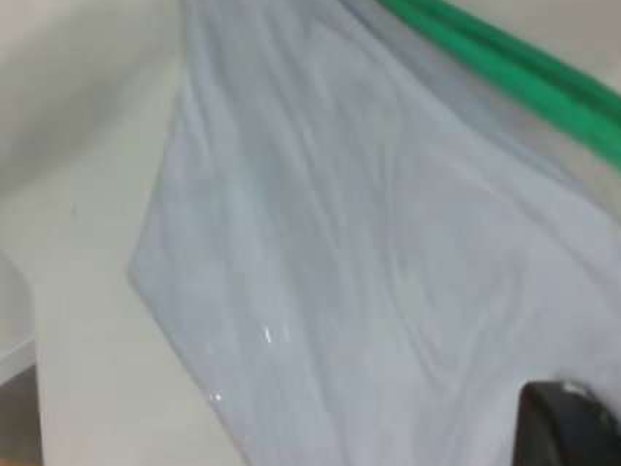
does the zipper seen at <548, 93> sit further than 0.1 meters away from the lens Yes.
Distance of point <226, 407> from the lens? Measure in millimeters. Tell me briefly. Measured from the camera, point <226, 407> is 349 millimeters away.
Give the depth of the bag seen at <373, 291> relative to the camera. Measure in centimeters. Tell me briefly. The estimated depth of the bag seen at <373, 291> from the camera is 31.9 centimeters.
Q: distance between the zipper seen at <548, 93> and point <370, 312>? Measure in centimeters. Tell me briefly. The 3D distance between the zipper seen at <548, 93> and point <370, 312> comes to 9.7 centimeters.
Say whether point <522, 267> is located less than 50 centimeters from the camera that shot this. Yes.
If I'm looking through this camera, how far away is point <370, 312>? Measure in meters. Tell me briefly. In this image, the depth of point <370, 312> is roughly 0.318 meters.
